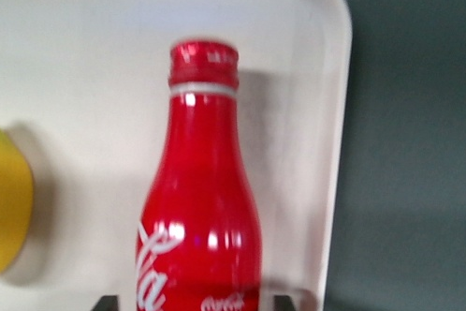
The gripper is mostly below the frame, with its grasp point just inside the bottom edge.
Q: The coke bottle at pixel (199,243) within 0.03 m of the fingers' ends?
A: No.
